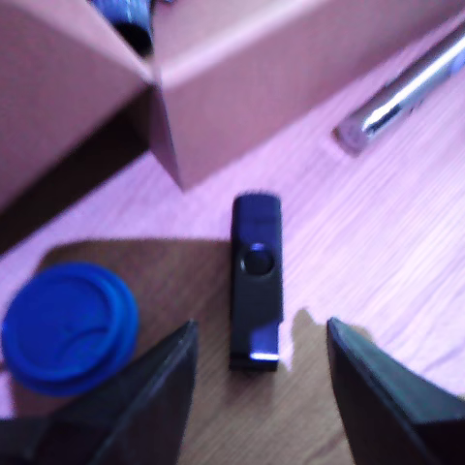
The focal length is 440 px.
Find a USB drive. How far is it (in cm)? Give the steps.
Pixel: (256, 281)
Edge pixels: (256, 192), (256, 370)
Size in pixels = 370 - 192 = 178 px
Physical size ~ 6.9 cm
Depth = focal length * physical size / size in pixels = 440 * 6.9 / 178 = 17.1 cm
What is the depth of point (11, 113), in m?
0.105
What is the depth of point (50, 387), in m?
0.116
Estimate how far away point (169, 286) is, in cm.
17.0
